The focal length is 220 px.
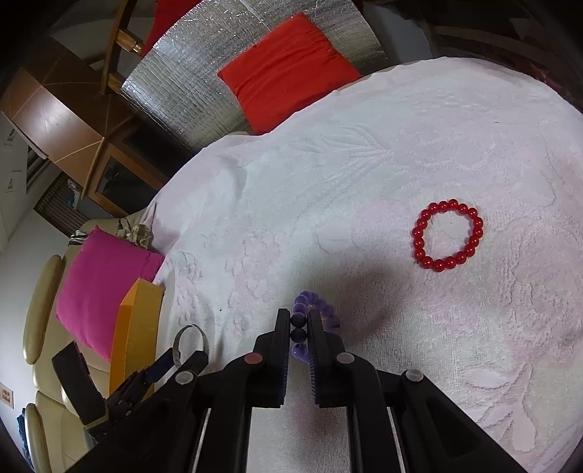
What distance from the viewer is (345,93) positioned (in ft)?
1.289

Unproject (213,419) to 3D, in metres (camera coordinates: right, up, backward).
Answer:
(-0.023, -0.046, -0.048)

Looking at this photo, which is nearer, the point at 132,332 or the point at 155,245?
the point at 132,332

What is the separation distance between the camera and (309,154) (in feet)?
1.056

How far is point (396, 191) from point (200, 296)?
0.986 feet

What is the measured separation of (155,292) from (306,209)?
0.365 meters

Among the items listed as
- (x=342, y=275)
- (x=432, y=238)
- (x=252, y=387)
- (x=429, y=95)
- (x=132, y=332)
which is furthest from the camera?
(x=132, y=332)

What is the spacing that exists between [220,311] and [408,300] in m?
0.225

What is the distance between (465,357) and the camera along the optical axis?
10.2cm

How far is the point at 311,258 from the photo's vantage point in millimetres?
217

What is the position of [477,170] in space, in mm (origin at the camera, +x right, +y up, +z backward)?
(172, 82, -148)

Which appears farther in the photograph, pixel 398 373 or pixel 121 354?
pixel 121 354

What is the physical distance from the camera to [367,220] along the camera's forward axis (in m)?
0.195

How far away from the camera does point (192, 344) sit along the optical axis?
0.282 metres

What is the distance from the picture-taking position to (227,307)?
10.67 inches

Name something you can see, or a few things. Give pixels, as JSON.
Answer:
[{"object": "red bead bracelet", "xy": [448, 235]}, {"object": "purple bead bracelet", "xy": [310, 300]}]

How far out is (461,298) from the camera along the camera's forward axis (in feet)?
0.397

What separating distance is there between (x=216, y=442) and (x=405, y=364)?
0.129m
